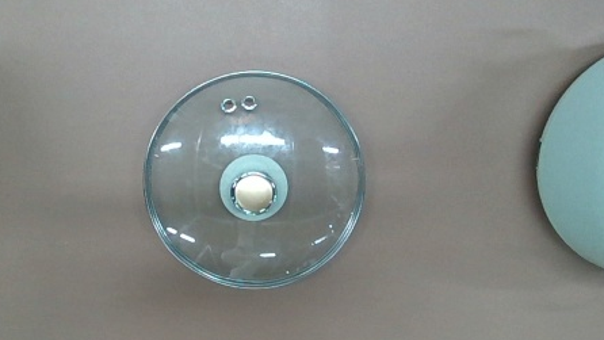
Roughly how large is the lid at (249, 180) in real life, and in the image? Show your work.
Physical size: about 23.7 cm
Endpoints: (144, 180), (363, 180)
Apparent size = 363 - 144 = 219 px
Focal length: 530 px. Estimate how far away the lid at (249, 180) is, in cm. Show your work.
Depth = focal length * physical size / apparent size = 530 * 23.7 / 219 = 57.4 cm
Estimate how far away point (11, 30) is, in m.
0.545
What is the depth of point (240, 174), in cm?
53.6
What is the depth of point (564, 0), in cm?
53.0
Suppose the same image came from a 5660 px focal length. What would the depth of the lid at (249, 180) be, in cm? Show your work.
Depth = focal length * physical size / apparent size = 5660 * 23.7 / 219 = 612.5 cm
